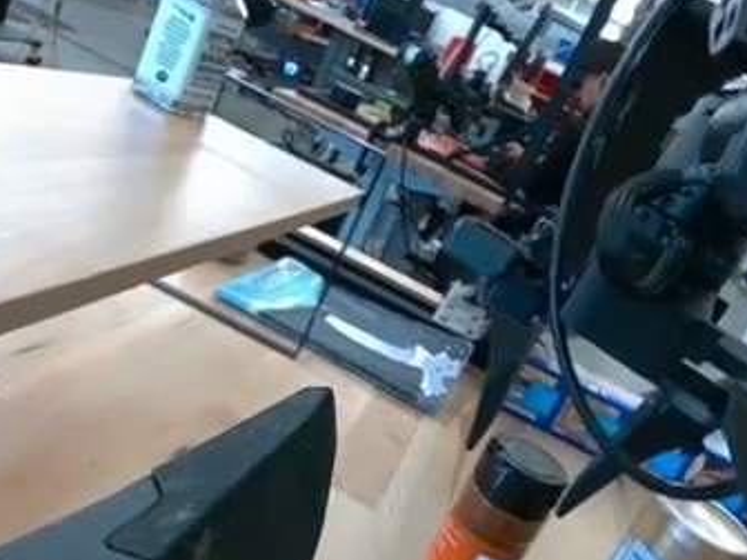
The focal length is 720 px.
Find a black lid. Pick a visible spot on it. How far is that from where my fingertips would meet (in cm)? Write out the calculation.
Where the fingertips would meet: at (525, 417), depth: about 11.0 cm
Black lid: at (521, 474), depth: about 34.8 cm
Ahead = object depth - fingertip depth = 34.8 - 11.0 = 23.8 cm
Right of the fingertips: about 2.0 cm
Down from the fingertips: about 6.9 cm
Straight-line distance = sqrt(ahead^2 + right^2 + down^2) = sqrt(23.8^2 + 2.0^2 + 6.9^2) = 24.9 cm
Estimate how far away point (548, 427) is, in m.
0.676
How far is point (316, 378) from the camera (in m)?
0.567
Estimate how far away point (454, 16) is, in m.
3.954
